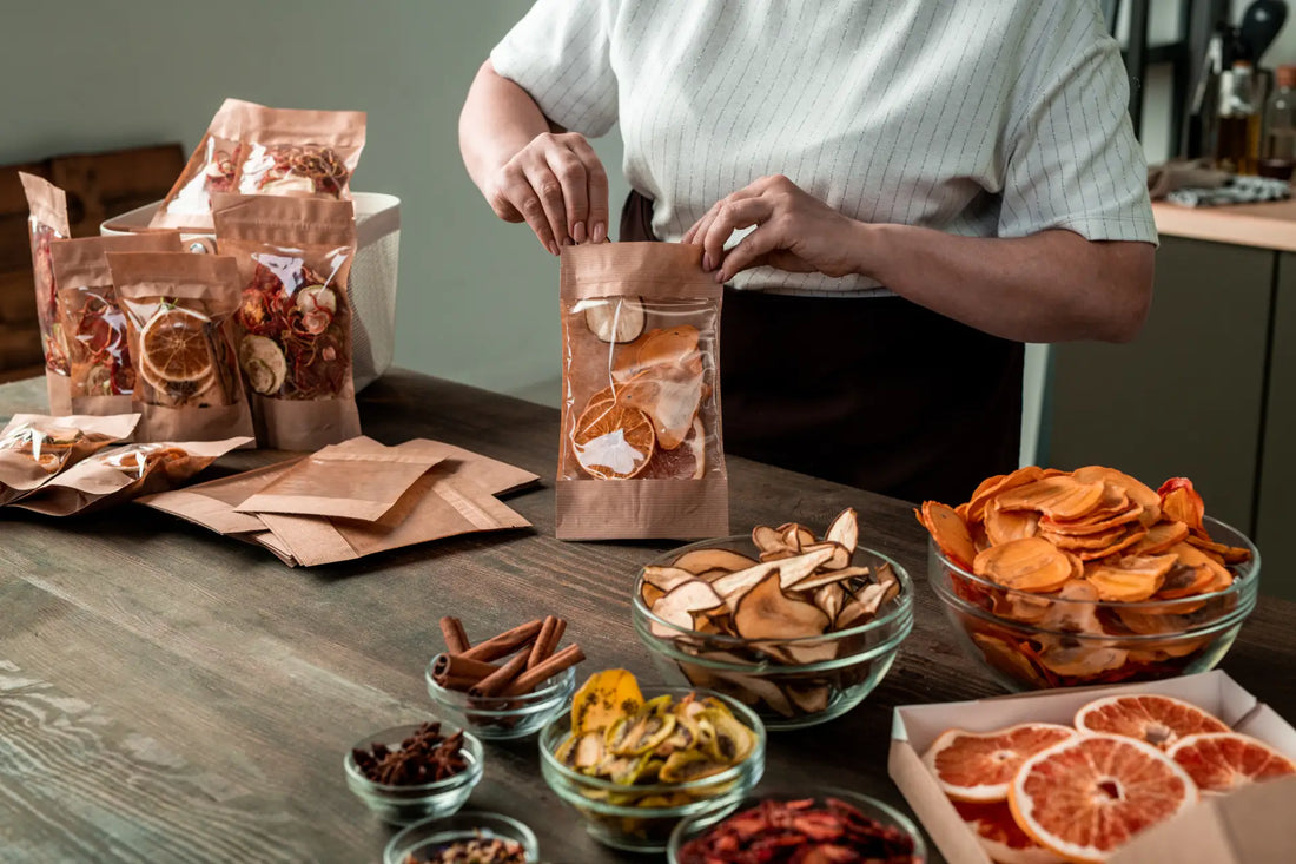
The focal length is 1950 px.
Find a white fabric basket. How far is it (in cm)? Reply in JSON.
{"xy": [363, 275], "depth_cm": 166.5}
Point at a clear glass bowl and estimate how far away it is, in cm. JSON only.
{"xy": [1093, 626], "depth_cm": 106.8}
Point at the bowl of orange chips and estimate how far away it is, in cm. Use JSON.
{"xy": [1088, 578], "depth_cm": 108.2}
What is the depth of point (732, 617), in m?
1.062
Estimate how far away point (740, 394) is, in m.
1.652
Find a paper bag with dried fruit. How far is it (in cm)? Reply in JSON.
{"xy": [639, 396], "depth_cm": 136.6}
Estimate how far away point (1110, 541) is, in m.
1.090
